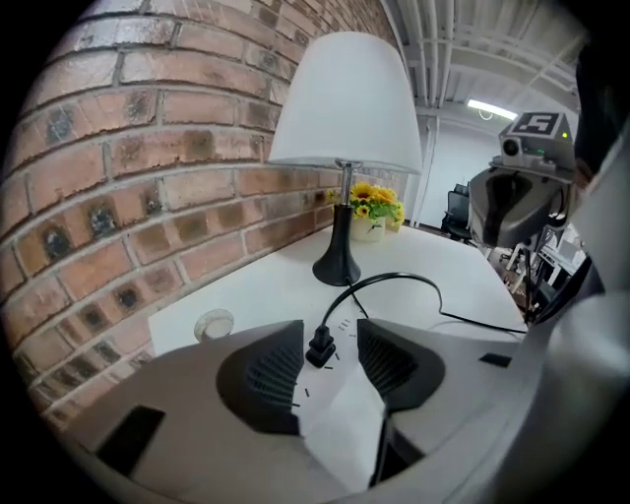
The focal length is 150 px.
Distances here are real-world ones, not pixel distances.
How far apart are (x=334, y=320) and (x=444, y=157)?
152.44 inches

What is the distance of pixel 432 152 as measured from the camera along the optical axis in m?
2.390

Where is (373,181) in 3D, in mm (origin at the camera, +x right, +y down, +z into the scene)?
(291, -401, 848)

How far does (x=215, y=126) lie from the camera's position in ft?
0.498

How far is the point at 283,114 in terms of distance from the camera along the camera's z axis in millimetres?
127

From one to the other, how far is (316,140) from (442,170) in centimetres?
377.2

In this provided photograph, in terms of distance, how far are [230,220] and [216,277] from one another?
107 mm

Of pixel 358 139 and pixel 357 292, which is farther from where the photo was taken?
pixel 357 292

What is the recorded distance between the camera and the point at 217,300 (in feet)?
0.637

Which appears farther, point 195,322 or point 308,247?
point 308,247

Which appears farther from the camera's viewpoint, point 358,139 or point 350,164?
point 350,164

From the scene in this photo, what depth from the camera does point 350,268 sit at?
0.876ft

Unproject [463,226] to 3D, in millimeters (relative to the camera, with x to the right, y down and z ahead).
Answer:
(2297, -334, 1958)

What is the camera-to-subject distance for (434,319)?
0.179 meters

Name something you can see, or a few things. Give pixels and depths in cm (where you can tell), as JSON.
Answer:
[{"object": "black plug", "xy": [320, 347]}, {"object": "white power strip", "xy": [343, 326], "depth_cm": 17.7}]

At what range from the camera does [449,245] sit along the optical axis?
45.0cm

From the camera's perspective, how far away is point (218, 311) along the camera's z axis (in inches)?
7.02

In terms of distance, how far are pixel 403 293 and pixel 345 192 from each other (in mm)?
194
